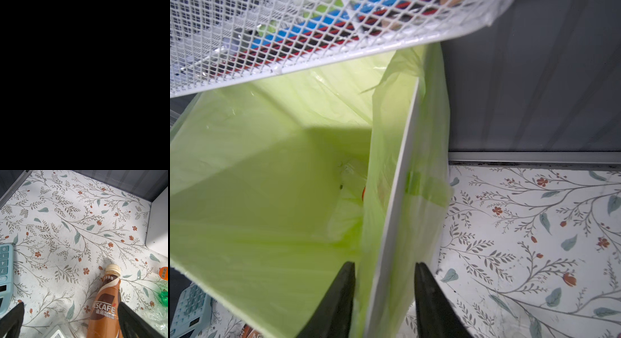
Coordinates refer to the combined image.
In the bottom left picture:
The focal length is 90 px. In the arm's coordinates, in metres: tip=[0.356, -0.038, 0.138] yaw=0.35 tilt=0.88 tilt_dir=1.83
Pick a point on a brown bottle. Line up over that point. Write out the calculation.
Brown bottle: pixel (105, 305)
Going straight down, the gripper lands at: (63, 302)
Error right in the picture: about 0.072 m
Error up in the picture: about -0.003 m
Picture right, in the arm's axes = (cos(yaw), sin(yaw)) = (cos(0.35), sin(0.35)) = (0.939, 0.343)
Picture up, in the arm's axes = (-sin(yaw), cos(yaw)) = (-0.343, 0.939)
Move = error right * picture right + error up * picture up = 0.072 * (0.939, 0.343) + (-0.003) * (-0.343, 0.939) = (0.069, 0.022) m
Target = tip + move = (0.356, -0.038) + (0.069, 0.022) = (0.425, -0.016) m
Distance to move = sqrt(0.069^2 + 0.022^2) = 0.072 m
Lined up before the move (within 0.02 m)? 0.072 >= 0.02, so no
